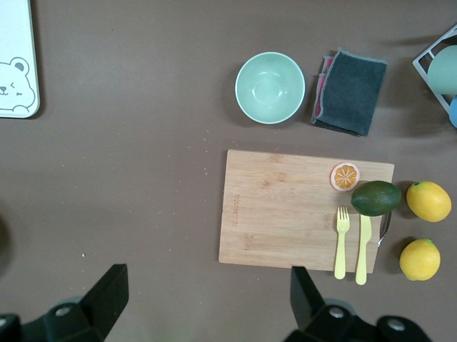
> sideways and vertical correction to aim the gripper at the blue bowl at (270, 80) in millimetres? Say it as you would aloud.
Eighty-eight millimetres to the right; one hundred eighty-eight millimetres up
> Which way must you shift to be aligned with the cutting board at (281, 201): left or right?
Right
